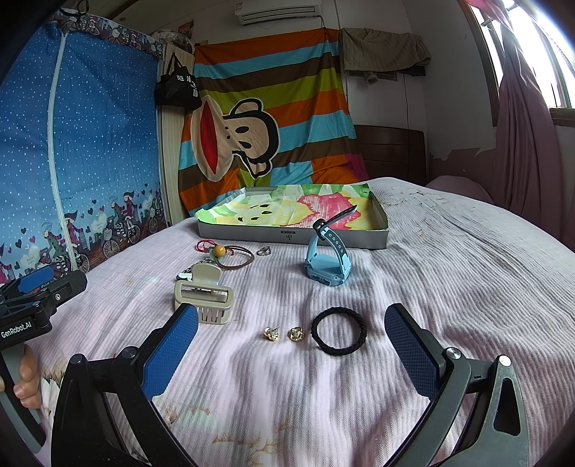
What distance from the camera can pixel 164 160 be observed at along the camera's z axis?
1.206 m

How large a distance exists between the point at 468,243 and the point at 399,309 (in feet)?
0.860

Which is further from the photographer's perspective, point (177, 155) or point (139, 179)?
point (177, 155)

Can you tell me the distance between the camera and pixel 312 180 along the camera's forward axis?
52.35 inches

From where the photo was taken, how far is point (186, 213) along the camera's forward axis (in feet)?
4.888

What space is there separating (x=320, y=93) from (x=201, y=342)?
1.739m

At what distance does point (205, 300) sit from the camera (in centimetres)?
19.3

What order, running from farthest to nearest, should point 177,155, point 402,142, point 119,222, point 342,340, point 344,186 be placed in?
point 402,142
point 177,155
point 119,222
point 344,186
point 342,340

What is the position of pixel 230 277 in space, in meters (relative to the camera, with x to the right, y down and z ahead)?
(-0.074, 0.045, 0.271)

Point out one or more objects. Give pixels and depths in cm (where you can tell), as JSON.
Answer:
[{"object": "black hair tie", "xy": [339, 331]}, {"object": "amber bead", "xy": [220, 251], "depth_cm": 30.8}, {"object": "small silver ring", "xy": [265, 250]}, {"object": "red cord", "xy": [203, 245]}, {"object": "blue watch", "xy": [325, 260], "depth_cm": 27.7}, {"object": "shallow grey box", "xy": [288, 235], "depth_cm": 35.3}]

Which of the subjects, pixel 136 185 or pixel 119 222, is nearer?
pixel 119 222

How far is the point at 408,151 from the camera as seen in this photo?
1492mm

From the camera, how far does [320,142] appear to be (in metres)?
1.431

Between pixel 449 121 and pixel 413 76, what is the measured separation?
62.1 centimetres

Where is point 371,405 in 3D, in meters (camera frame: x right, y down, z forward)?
(0.058, 0.115, 0.117)

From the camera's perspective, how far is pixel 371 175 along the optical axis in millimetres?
1598

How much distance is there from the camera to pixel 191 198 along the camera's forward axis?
140.4cm

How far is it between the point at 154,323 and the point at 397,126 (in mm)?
1930
